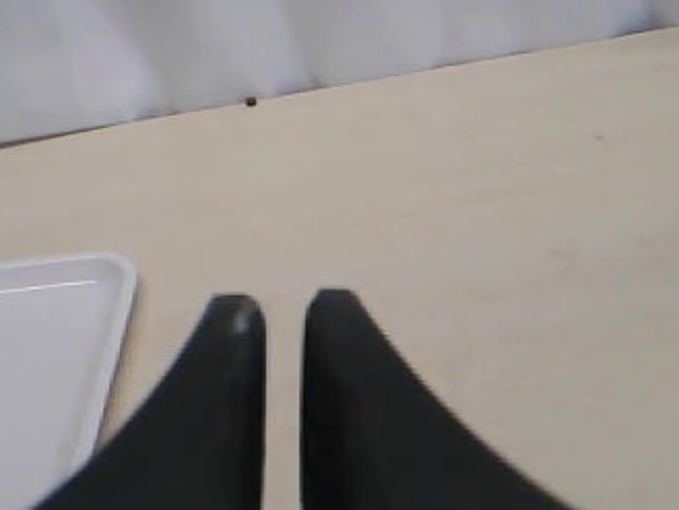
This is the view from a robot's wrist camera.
Looking through the camera, the spot at pixel (479, 360) is about 44.8 cm away.
Relative to the camera, the spot at pixel (236, 248) sits at a depth of 54.1 cm.
From the viewpoint of this photo, the spot at pixel (389, 383) is 9.5 cm away.
In this image, the depth of the spot at pixel (486, 354) is roughly 45.0 cm.
From where the picture was taken, the spot at pixel (611, 176) is about 55.6 cm away.
The camera sees the spot at pixel (609, 145) at a depth of 58.2 cm.
The spot at pixel (217, 38) lies at roughly 65.6 cm from the camera.
